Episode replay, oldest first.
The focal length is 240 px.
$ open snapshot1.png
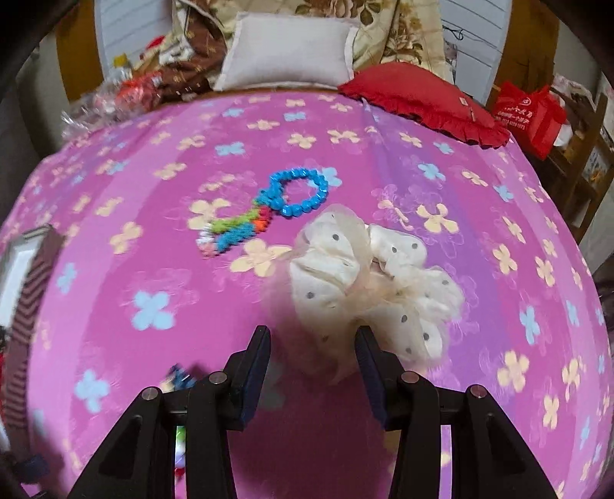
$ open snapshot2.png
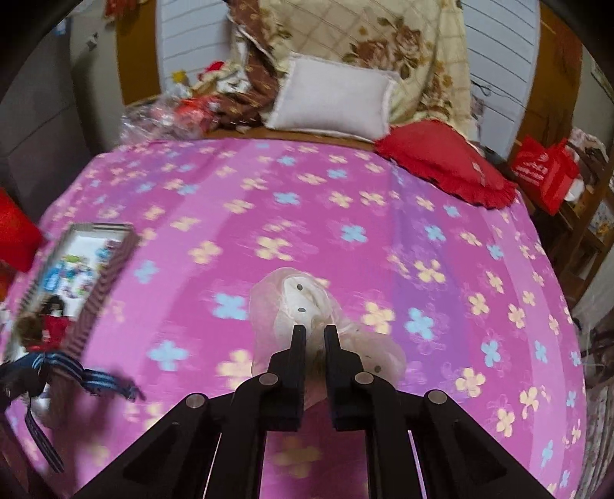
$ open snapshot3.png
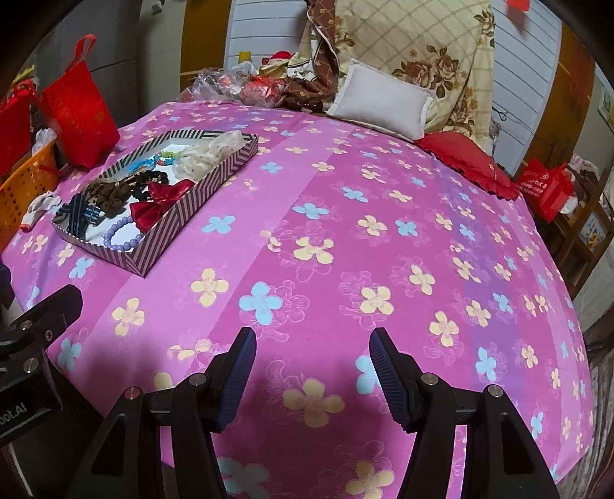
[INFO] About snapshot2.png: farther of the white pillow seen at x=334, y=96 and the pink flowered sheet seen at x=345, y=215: the white pillow
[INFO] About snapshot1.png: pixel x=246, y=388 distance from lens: 7 centimeters
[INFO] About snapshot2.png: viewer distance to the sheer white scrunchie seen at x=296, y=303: 13 centimeters
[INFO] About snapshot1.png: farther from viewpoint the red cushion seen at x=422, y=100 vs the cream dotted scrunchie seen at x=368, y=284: the red cushion
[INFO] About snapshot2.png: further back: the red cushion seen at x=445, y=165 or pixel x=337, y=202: the red cushion seen at x=445, y=165
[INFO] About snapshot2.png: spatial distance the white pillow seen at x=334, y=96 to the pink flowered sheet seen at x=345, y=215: 57 centimeters
